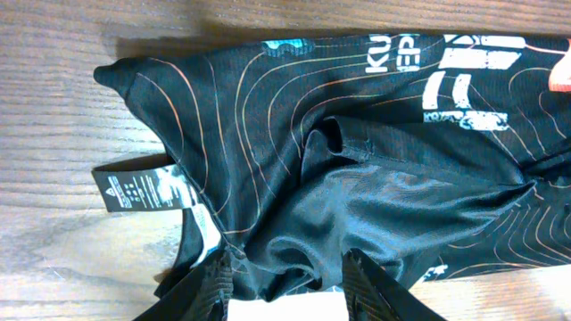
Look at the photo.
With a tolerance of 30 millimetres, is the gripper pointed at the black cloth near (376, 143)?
Nope
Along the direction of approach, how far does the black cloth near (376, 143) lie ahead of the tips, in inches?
2.6
